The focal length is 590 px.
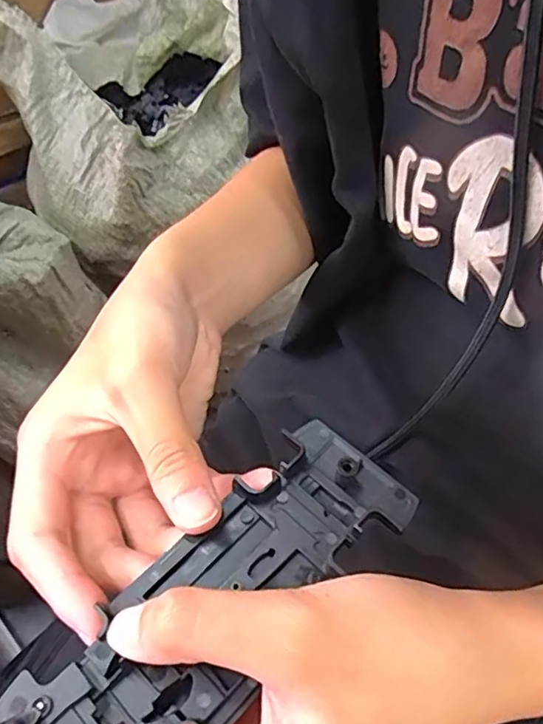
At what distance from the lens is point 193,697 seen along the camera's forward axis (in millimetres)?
149

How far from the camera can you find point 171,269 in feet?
0.767

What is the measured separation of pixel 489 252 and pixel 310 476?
0.430 ft

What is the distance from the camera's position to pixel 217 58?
2.896ft

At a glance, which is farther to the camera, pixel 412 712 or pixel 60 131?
pixel 60 131

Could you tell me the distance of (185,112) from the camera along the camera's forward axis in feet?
2.415

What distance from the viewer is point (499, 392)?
0.290m

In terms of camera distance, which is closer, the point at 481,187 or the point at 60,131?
the point at 481,187

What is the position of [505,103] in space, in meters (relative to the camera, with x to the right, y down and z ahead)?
(0.083, -0.091, 0.213)

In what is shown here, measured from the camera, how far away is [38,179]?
32.76 inches

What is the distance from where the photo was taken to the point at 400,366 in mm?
334

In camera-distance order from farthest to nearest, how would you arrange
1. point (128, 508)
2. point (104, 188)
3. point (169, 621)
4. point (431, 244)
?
point (104, 188)
point (431, 244)
point (128, 508)
point (169, 621)

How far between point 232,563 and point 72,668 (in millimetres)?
52

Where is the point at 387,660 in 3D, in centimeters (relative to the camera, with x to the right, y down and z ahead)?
(2.8, 7.3, 14.0)

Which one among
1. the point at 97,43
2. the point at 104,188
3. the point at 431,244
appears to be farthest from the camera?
the point at 97,43

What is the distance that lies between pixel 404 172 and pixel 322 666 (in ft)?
0.707

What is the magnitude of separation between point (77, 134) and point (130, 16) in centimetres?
123.0

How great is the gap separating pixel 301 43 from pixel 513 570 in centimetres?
24.6

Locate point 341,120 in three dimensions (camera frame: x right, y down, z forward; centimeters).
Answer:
(3.1, -10.7, 26.9)

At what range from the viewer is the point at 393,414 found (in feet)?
1.054

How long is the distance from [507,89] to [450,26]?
3.1 cm

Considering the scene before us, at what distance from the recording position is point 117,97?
846 millimetres
